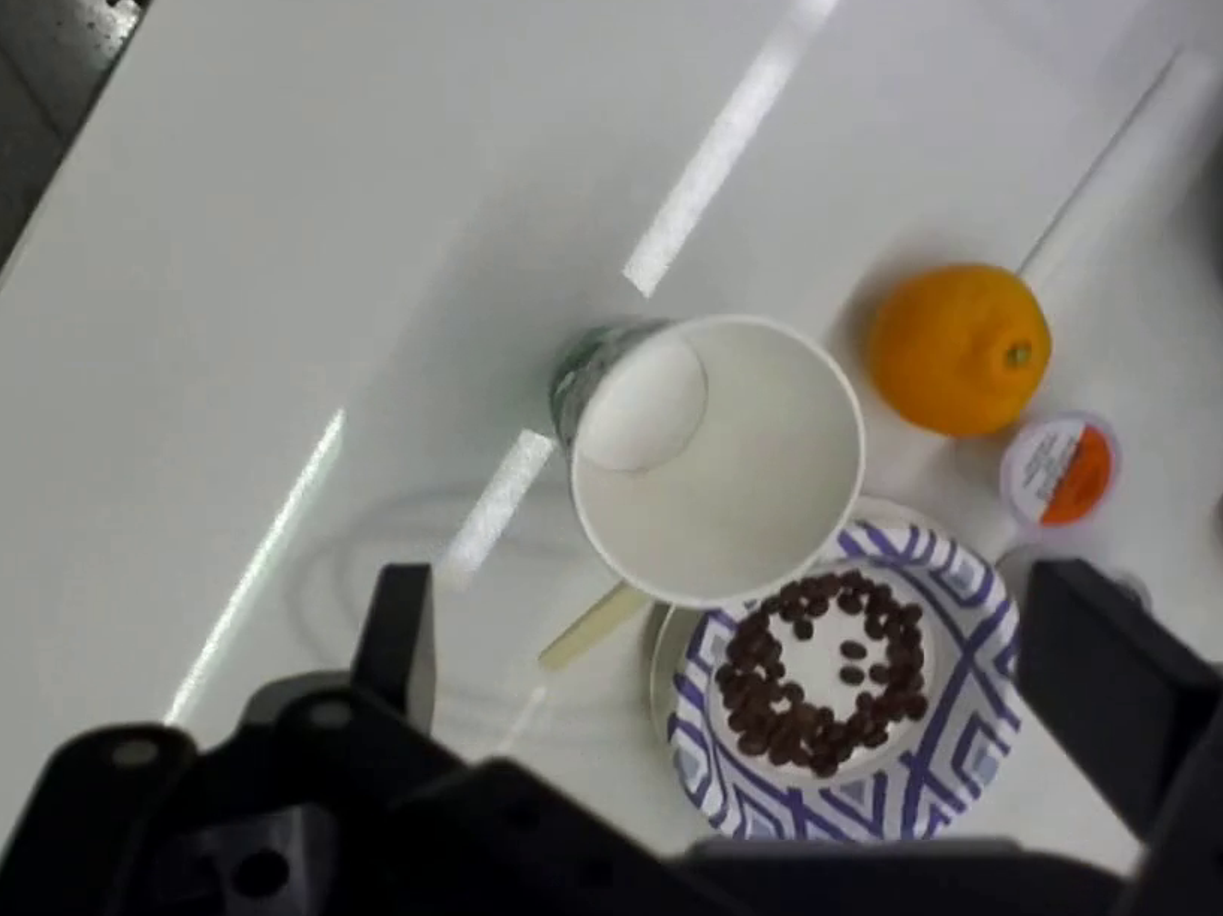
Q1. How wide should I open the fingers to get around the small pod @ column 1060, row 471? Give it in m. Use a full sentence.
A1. The true width of the small pod @ column 1060, row 471 is 0.047 meters.

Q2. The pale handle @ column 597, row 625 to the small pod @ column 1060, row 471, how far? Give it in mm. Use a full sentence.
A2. The distance from the pale handle @ column 597, row 625 to the small pod @ column 1060, row 471 is 185 millimeters.

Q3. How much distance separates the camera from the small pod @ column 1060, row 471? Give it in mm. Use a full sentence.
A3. The small pod @ column 1060, row 471 appears at a camera distance of 407 millimeters.

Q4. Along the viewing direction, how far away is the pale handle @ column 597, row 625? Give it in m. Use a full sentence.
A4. The depth of the pale handle @ column 597, row 625 is 0.447 meters.

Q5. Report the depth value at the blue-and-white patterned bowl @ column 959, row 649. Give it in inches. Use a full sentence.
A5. The estimated depth of the blue-and-white patterned bowl @ column 959, row 649 from the camera is 18.1 inches.

